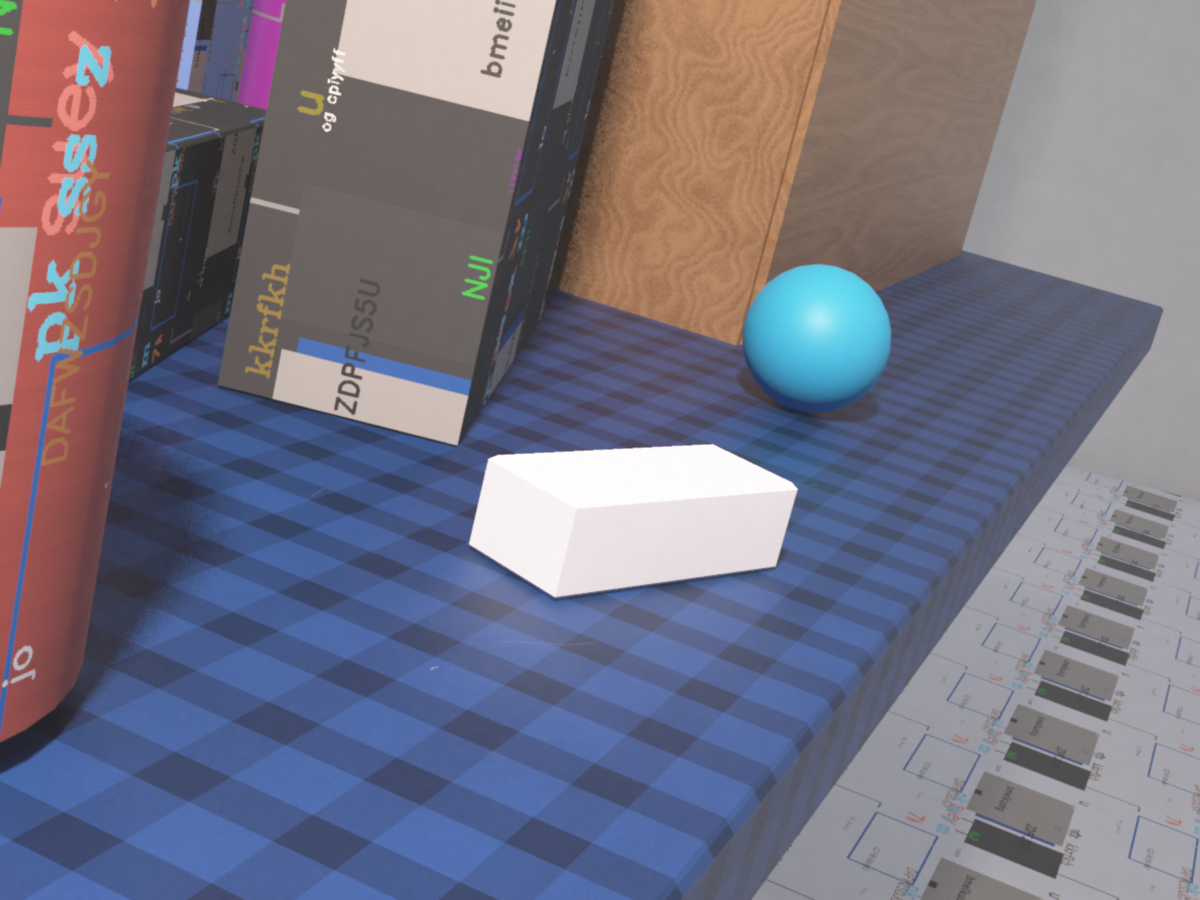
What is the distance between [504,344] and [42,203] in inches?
10.50

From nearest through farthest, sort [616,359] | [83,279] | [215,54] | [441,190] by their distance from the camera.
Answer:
[83,279] < [441,190] < [616,359] < [215,54]

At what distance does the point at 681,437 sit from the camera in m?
0.45

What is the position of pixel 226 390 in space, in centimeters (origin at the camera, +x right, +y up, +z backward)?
(-8.9, 1.4, -39.2)

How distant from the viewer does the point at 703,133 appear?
0.58 meters

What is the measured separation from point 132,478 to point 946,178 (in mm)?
661

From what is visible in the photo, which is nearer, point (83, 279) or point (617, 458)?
point (83, 279)

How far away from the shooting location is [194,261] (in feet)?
1.34

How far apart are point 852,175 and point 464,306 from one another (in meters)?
0.33

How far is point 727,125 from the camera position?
58.0 cm

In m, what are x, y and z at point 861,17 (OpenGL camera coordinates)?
(0.095, 0.157, -0.597)

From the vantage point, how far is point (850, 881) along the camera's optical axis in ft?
5.20

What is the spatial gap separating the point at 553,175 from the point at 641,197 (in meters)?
0.14

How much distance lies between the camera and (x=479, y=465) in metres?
0.38

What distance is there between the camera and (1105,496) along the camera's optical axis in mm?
3389

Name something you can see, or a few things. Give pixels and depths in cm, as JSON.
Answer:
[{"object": "ball", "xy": [816, 338], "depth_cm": 48.9}]

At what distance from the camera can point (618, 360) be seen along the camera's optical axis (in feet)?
1.72

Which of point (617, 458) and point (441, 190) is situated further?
point (441, 190)
